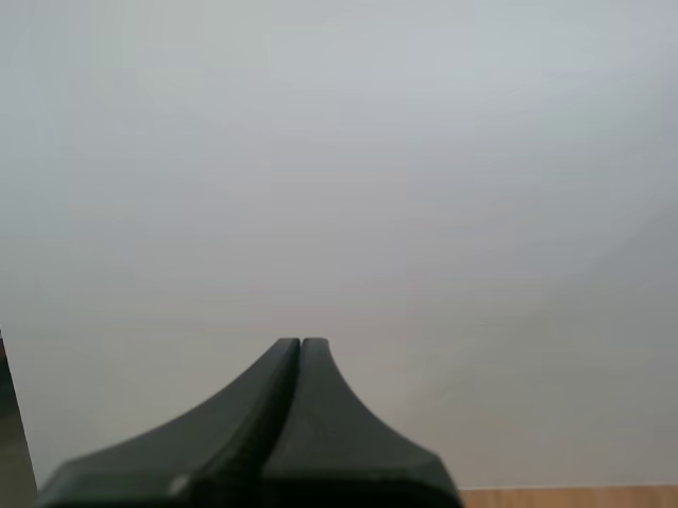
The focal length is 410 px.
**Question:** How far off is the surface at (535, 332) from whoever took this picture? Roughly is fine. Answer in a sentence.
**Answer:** The distance from the camera to the surface at (535, 332) comes out to 0.54 m.

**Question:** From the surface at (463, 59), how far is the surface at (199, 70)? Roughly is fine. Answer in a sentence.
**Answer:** Measured in 3D, the distance from the surface at (463, 59) to the surface at (199, 70) is 0.32 m.

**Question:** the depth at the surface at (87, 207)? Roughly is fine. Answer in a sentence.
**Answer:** The surface at (87, 207) appears at a camera distance of 0.53 m.

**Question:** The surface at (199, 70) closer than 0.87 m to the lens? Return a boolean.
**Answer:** true

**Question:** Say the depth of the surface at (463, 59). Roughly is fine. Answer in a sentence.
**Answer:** The camera is separated from the surface at (463, 59) by 0.49 m.

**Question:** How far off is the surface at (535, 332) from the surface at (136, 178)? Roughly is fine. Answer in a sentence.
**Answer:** The surface at (136, 178) and the surface at (535, 332) are 0.56 m apart.

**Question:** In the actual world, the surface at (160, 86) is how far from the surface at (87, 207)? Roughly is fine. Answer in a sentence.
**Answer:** The surface at (160, 86) and the surface at (87, 207) sit about 0.18 m from each other.

